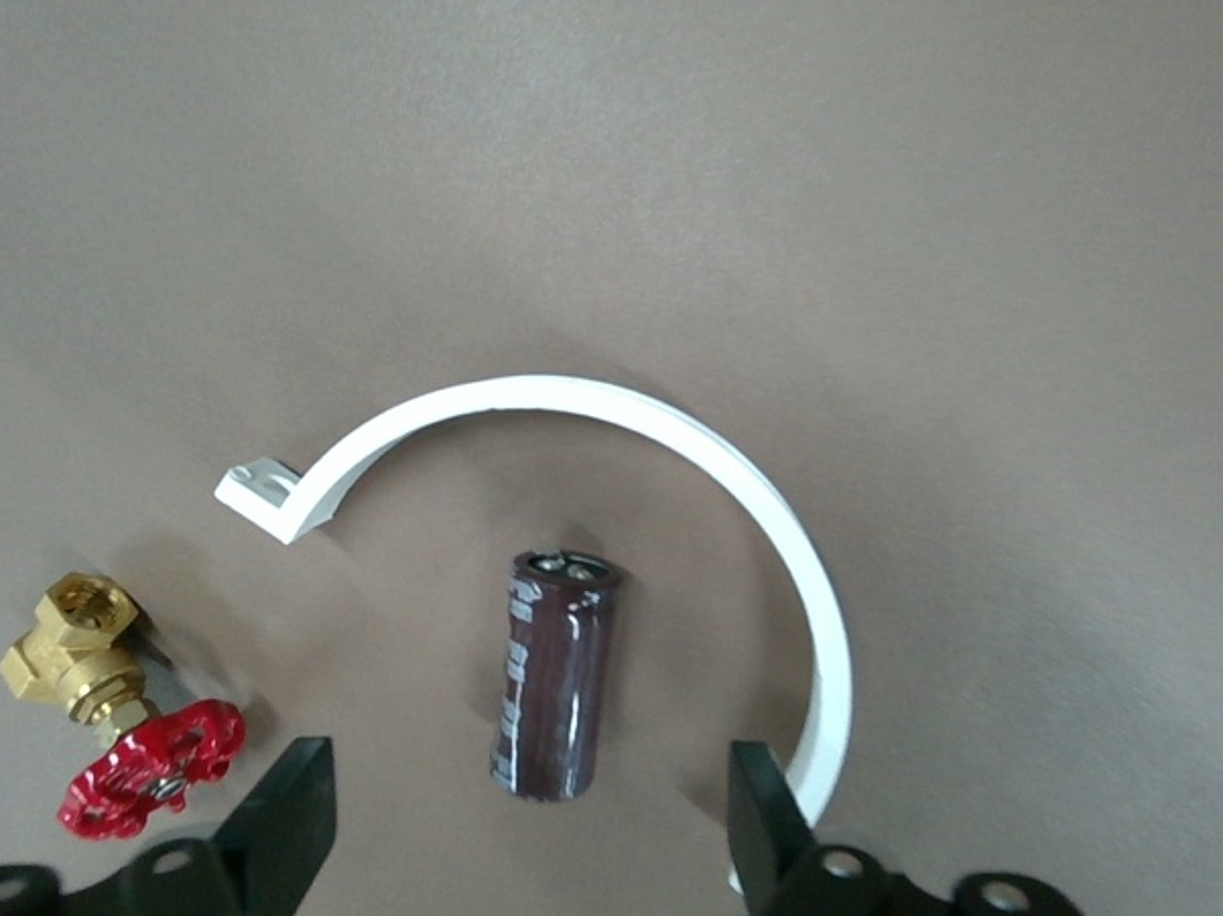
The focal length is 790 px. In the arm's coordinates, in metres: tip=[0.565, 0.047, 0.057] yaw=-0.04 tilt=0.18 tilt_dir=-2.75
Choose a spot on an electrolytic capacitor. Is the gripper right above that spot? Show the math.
Electrolytic capacitor: at (555, 677)
Spot straight below the gripper: (562, 718)
Error right in the picture ≈ -0.001 m
Error up in the picture ≈ 0.012 m
Picture right, in the arm's axes = (cos(yaw), sin(yaw)) = (cos(-0.04), sin(-0.04)) = (0.999, -0.040)
Picture up, in the arm's axes = (-sin(yaw), cos(yaw)) = (0.040, 0.999)
Move = error right · picture right + error up · picture up = -0.001 · (0.999, -0.040) + 0.012 · (0.040, 0.999) = (-0.001, 0.012) m
Target = tip + move = (0.565, 0.047) + (-0.001, 0.012) = (0.564, 0.059) m
Distance to move = √((-0.001)² + 0.012²) = 0.012 m
Lined up (within 0.02 m)? 0.012 < 0.02, so yes
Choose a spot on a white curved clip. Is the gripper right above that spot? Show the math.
White curved clip: at (594, 405)
Spot straight below the gripper: (562, 718)
Error right in the picture ≈ 0.008 m
Error up in the picture ≈ 0.079 m
Picture right, in the arm's axes = (cos(yaw), sin(yaw)) = (cos(-0.04), sin(-0.04)) = (0.999, -0.040)
Picture up, in the arm's axes = (-sin(yaw), cos(yaw)) = (0.040, 0.999)
Move = error right · picture right + error up · picture up = 0.008 · (0.999, -0.040) + 0.079 · (0.040, 0.999) = (0.011, 0.079) m
Target = tip + move = (0.565, 0.047) + (0.011, 0.079) = (0.576, 0.126) m
Distance to move = √(0.011² + 0.079²) = 0.080 m
Lined up (within 0.02 m)? 0.080 ≥ 0.02, so no
